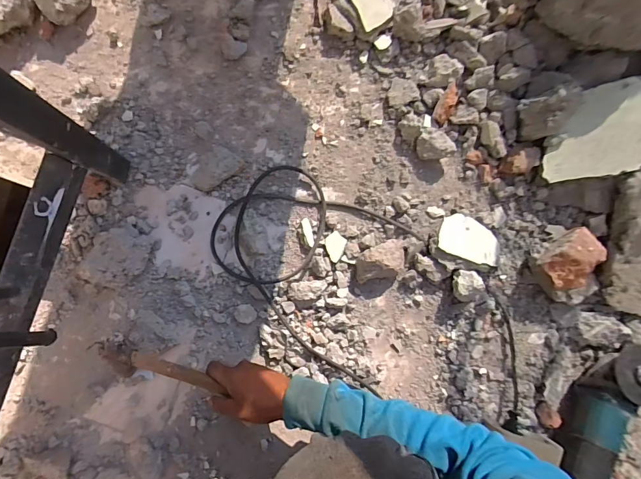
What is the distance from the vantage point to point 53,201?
0.40 meters

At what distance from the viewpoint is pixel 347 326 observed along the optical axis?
1.964 feet

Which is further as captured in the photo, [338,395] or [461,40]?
[461,40]

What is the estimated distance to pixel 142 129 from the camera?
56.6cm

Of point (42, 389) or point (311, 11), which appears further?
point (311, 11)

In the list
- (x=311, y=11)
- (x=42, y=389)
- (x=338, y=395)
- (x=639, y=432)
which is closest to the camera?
(x=338, y=395)

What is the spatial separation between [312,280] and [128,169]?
0.33m

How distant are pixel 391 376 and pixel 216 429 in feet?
0.97

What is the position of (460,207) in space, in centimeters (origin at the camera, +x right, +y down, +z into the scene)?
(22.4, -5.0, 64.8)

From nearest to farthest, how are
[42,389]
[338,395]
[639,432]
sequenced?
[338,395] < [42,389] < [639,432]

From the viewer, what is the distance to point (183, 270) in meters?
0.57

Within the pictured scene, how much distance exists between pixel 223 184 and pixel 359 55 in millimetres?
297

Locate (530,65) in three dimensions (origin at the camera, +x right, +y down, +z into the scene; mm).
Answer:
(317, -264, 636)

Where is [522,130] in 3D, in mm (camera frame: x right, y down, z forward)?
(310, -167, 638)

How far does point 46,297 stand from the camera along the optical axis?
0.53m

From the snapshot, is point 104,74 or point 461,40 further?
point 461,40

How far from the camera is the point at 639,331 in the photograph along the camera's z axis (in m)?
0.66

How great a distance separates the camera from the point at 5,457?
499 mm

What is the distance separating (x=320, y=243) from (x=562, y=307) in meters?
0.40

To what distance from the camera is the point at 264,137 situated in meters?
0.60

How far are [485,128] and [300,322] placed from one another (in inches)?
16.58

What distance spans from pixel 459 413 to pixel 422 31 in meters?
0.61

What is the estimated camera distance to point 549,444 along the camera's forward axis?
61.4cm
